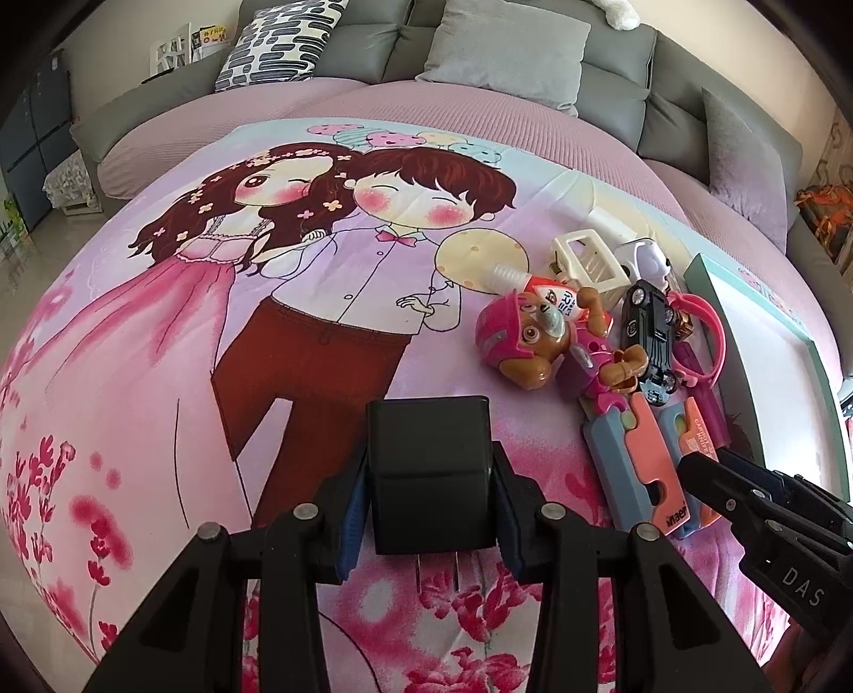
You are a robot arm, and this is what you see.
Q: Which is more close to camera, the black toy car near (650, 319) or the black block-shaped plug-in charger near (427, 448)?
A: black block-shaped plug-in charger
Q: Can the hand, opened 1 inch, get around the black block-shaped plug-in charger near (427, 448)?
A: nope
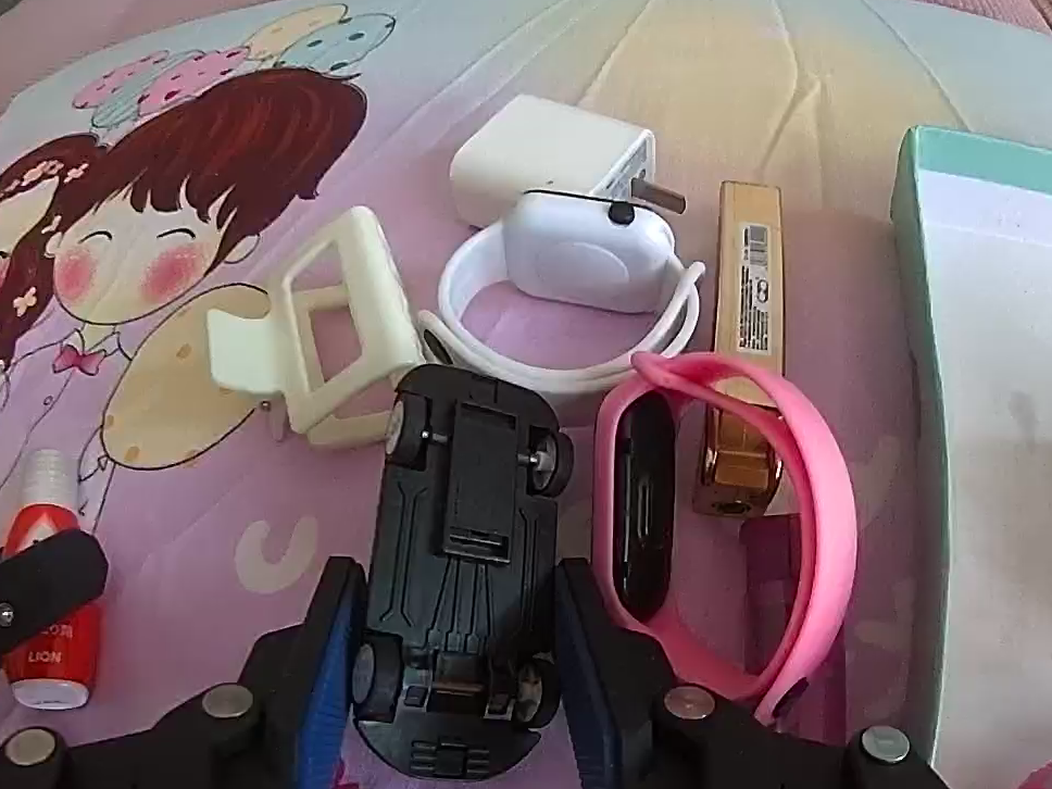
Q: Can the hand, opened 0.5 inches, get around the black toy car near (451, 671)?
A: nope
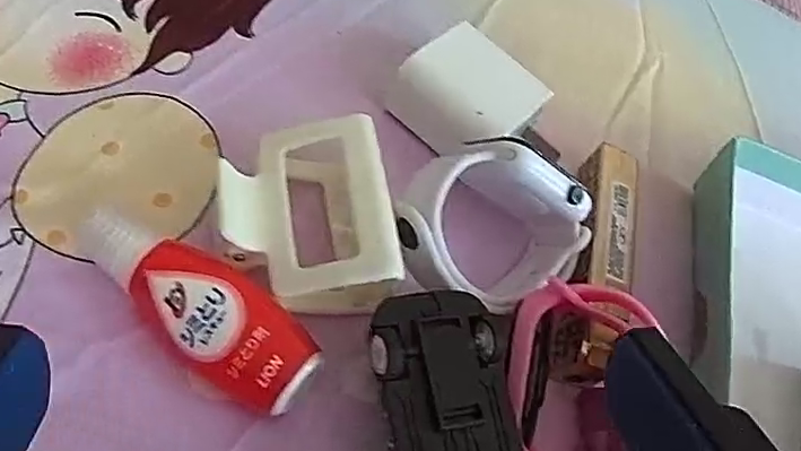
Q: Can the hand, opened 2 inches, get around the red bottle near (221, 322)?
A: yep
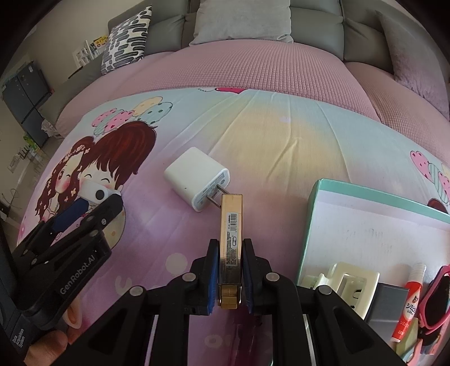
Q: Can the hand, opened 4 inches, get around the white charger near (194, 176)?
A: yep
